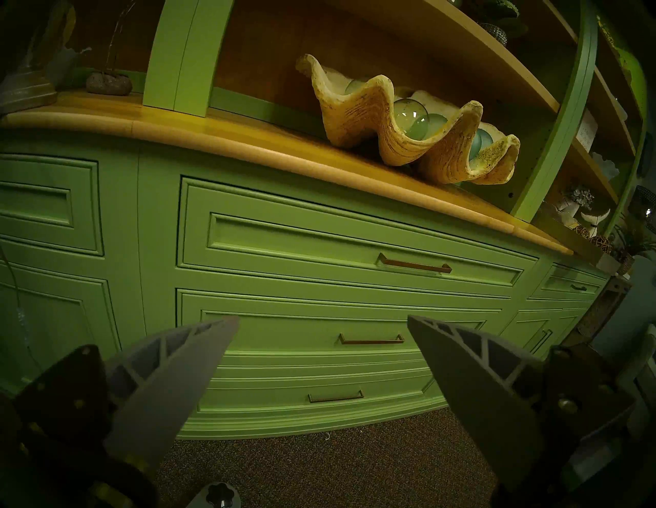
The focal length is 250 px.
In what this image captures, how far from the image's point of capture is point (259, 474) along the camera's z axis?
590mm

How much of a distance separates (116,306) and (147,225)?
0.542 ft

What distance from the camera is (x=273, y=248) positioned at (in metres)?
0.375

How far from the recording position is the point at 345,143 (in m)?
0.568

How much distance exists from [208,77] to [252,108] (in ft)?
0.945

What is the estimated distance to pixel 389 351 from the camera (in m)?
0.614

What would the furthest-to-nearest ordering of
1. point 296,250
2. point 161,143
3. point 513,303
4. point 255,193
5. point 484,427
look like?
point 513,303
point 296,250
point 255,193
point 161,143
point 484,427

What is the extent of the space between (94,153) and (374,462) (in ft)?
3.293

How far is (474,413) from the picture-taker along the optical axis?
0.218 feet

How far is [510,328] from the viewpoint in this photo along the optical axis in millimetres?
758

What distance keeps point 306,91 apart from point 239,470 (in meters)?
1.040

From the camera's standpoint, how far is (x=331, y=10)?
53.3cm

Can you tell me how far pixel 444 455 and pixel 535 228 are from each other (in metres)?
0.840

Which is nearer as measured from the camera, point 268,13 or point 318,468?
point 268,13

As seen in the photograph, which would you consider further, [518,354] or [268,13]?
[268,13]

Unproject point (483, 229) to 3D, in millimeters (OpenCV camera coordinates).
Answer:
(316, -44, 466)

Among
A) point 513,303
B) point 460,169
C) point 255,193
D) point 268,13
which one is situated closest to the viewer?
point 255,193

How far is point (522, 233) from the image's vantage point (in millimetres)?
473

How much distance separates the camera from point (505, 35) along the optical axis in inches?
17.93

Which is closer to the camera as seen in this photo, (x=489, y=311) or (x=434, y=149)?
(x=434, y=149)

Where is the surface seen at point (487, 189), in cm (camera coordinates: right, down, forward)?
(53.6, -20.6, 76.5)

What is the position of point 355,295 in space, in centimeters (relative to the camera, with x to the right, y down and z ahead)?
(5.9, 8.2, 46.9)

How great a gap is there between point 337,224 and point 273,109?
1.439 ft
